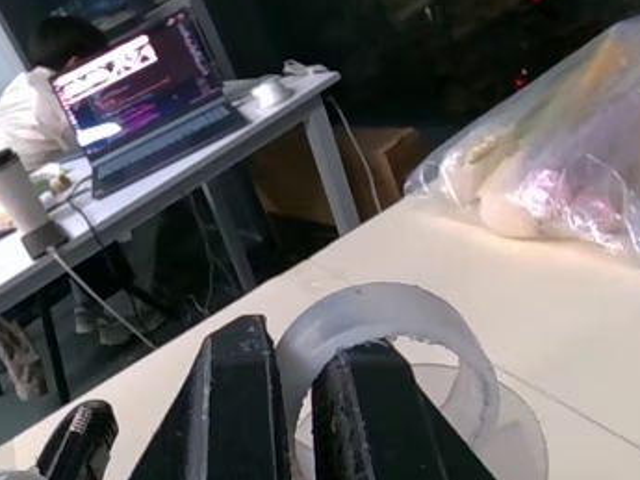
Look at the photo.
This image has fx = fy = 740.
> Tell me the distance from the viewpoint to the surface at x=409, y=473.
around 0.067 m
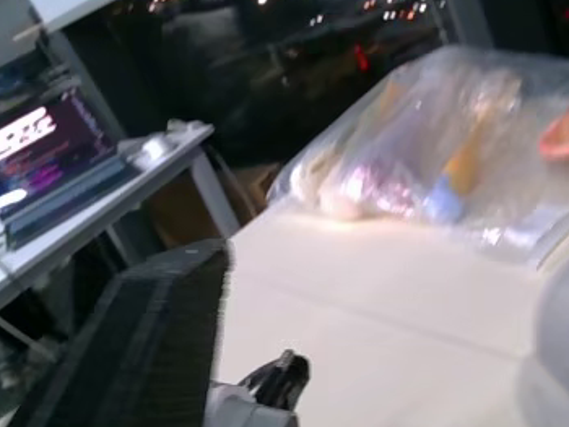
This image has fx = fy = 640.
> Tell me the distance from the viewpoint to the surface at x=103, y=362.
around 0.067 m
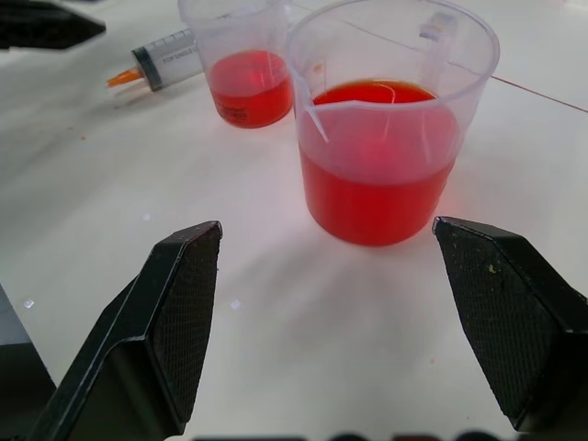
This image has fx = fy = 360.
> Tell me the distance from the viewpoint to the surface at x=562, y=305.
around 0.060 m
